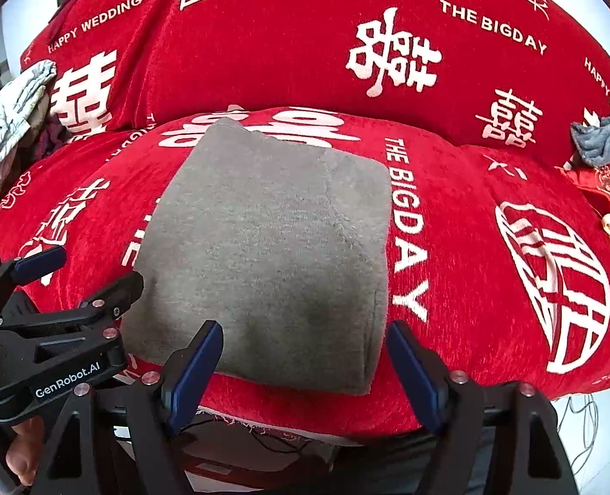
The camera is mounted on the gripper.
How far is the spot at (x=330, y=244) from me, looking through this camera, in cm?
Roughly 17.4 cm
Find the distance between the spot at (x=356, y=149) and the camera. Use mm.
Roughly 376 mm
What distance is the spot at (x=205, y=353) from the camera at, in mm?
Roughly 92 mm
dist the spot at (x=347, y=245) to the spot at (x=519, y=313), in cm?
Roughly 20.9 cm
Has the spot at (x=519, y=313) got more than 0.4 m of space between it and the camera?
No
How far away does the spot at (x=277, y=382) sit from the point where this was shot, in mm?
Roughly 161 mm
